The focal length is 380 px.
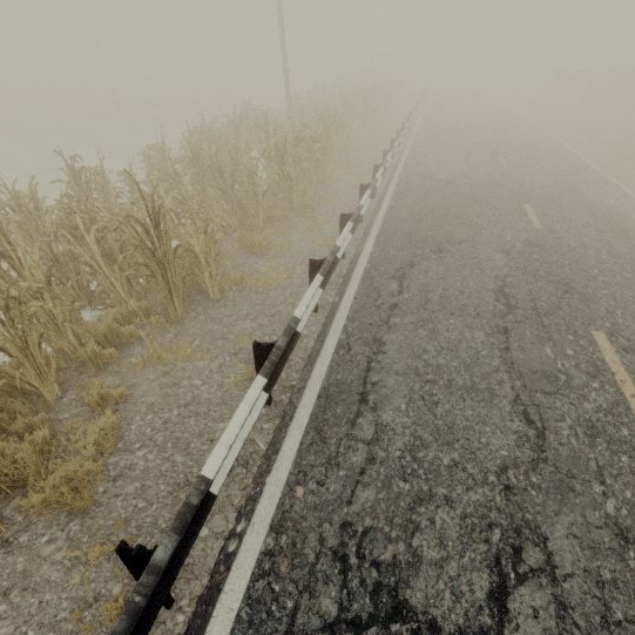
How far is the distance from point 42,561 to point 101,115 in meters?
29.2

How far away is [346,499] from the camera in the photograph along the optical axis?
3.23m

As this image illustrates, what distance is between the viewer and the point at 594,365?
4527mm

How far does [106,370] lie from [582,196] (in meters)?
12.5

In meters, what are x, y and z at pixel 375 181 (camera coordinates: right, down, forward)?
(1.34, -3.12, 8.67)

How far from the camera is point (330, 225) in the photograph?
29.6ft

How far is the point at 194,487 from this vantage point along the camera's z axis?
98.7 inches

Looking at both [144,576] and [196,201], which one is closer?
[144,576]

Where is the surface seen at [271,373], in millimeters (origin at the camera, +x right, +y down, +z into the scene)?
(-416, 527, 3504)

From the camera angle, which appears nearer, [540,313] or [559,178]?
[540,313]

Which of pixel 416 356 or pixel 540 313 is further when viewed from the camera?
pixel 540 313

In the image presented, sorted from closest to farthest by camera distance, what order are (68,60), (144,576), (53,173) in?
1. (144,576)
2. (53,173)
3. (68,60)

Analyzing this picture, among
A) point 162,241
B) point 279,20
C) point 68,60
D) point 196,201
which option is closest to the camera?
point 162,241

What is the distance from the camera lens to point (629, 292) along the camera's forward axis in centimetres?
603

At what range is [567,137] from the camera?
65.2 feet

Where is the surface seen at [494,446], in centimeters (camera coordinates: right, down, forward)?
(177, 129, 359)

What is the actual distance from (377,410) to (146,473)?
2.39m

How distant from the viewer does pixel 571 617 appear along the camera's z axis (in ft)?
7.95

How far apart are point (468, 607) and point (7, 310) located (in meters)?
4.81

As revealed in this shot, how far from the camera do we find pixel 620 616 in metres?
2.41

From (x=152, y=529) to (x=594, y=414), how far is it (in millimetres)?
4539
